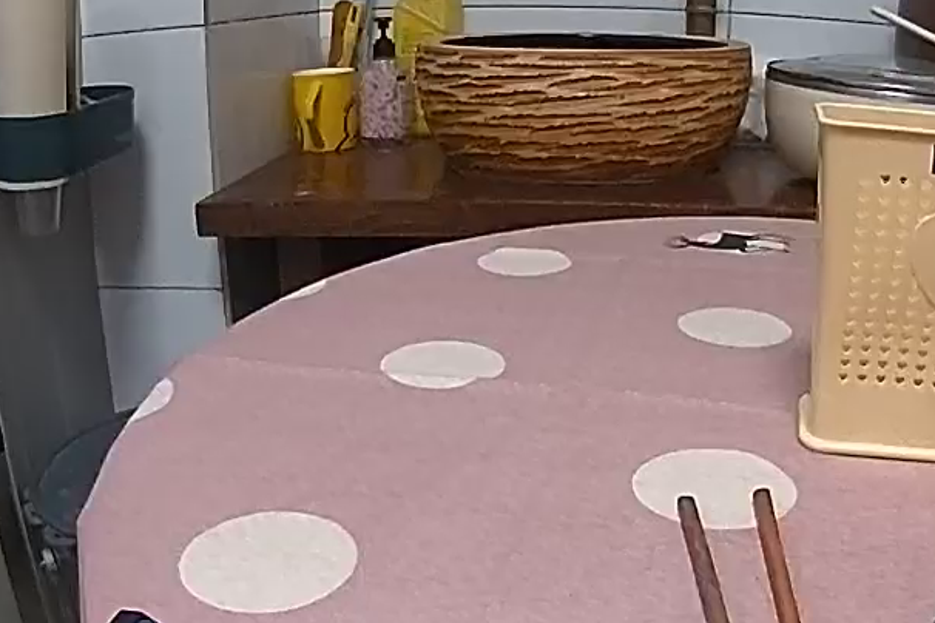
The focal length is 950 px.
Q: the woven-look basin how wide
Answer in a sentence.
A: I'd estimate 14.5 cm.
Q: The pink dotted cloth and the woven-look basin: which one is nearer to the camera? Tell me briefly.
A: the pink dotted cloth
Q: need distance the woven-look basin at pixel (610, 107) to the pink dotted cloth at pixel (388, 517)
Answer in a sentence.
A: They're about 62.9 cm apart.
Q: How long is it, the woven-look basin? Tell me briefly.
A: 35.3 cm, roughly.
